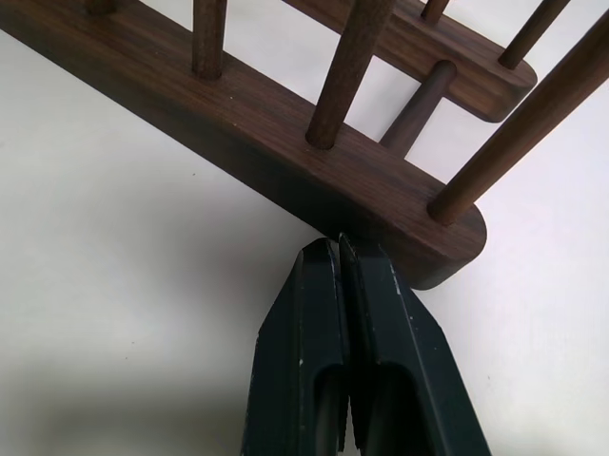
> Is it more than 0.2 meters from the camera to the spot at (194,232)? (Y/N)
N.
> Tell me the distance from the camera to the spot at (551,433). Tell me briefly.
About 0.093 meters.
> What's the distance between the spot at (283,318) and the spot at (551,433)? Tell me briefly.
Straight line: 0.079 meters.
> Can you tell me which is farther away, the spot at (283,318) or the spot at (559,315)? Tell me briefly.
The spot at (559,315).
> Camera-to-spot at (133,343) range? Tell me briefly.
Roughly 0.084 meters from the viewpoint.
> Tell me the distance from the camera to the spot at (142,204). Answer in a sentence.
I'd say 0.100 meters.
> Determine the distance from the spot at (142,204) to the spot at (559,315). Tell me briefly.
Looks like 0.124 meters.
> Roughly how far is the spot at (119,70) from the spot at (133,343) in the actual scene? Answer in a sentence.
They're about 0.074 meters apart.
